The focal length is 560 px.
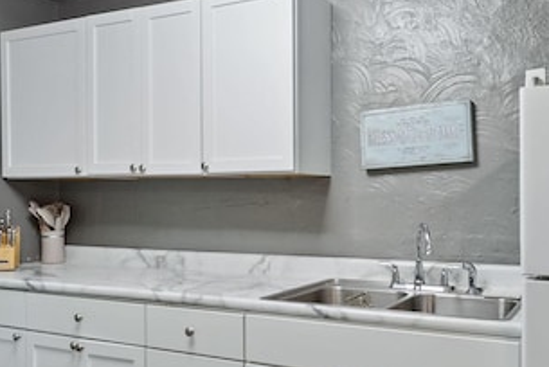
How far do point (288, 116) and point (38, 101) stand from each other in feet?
4.57

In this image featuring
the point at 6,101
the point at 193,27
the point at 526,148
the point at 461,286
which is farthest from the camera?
the point at 6,101

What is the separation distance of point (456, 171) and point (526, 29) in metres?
0.59

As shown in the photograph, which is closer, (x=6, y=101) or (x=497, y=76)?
(x=497, y=76)

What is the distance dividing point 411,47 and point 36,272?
1959 mm

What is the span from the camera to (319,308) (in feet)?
5.68

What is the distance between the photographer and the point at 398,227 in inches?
88.8

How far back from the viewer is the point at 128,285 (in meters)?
2.22

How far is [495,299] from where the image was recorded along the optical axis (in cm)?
186

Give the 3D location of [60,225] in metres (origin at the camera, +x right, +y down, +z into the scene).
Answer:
(-1.10, 0.23, 3.14)

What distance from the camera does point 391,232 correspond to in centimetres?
227

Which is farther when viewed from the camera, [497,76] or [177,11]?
[177,11]

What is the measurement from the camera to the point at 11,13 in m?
3.12

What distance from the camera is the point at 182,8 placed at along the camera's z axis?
8.13 feet

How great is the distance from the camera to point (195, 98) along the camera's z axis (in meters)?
2.45

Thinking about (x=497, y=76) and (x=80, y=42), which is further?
(x=80, y=42)

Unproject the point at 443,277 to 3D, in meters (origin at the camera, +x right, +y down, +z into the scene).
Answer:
(0.65, 0.36, 2.08)

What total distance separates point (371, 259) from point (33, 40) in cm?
196

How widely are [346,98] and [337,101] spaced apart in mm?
45

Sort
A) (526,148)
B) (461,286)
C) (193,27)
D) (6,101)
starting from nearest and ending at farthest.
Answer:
(526,148) < (461,286) < (193,27) < (6,101)

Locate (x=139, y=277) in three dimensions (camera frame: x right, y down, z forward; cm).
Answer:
(-55, 40, 248)

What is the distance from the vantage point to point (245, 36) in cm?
231

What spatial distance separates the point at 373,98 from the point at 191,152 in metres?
0.80
